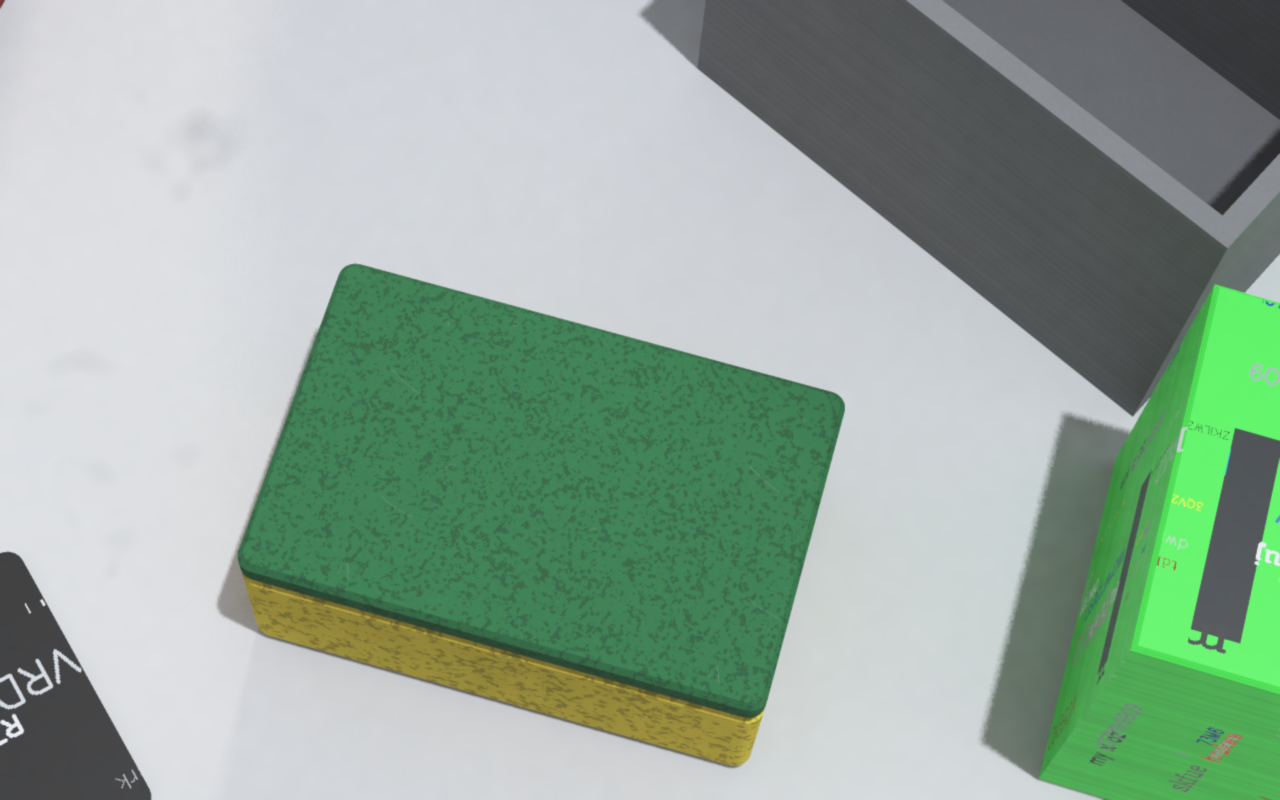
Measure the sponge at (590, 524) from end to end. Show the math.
True size ≈ 8.8 cm
Edge pixels: (279, 438), (798, 583)
Apparent size = sqrt((798 - 279)^2 + (583 - 438)^2) = 539 px
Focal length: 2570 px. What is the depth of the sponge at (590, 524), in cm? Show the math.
Depth = focal length * true size / apparent size = 2570 * 8.8 / 539 = 42.0 cm
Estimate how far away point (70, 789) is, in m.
0.433
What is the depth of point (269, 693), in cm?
44.2
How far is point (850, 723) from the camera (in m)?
0.444
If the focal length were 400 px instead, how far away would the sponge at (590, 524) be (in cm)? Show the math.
Depth = focal length * true size / apparent size = 400 * 8.8 / 539 = 6.5 cm
